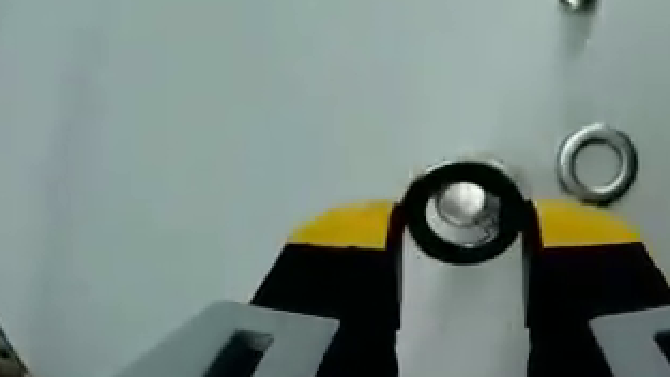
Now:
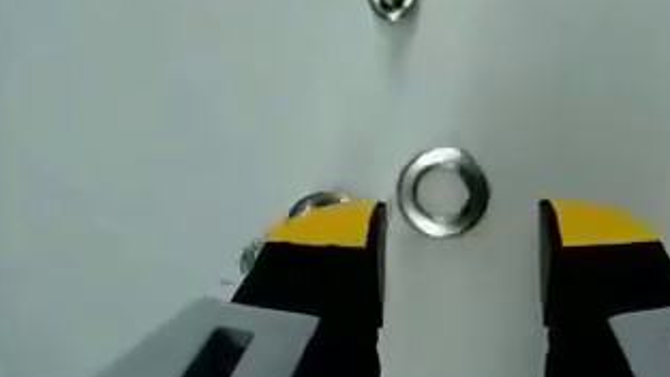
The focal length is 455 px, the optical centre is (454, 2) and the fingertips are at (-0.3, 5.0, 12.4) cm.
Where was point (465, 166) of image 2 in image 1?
[623, 145]
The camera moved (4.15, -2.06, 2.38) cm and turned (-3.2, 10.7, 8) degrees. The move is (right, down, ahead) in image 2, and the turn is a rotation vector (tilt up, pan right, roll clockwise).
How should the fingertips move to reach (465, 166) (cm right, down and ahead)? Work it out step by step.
Match in image 1: (623, 145)
Lens distortion: too large to triangulate
Depth ≈ 17.8 cm
Right of the camera ≈ 0.4 cm
Down from the camera ≈ 6.7 cm
Offset = (right, down, depth) - fingertips = (0.4, 6.7, 17.8) - (-0.3, 5.0, 12.4) = (0.7, 1.7, 5.4) cm
Between the fingers? no
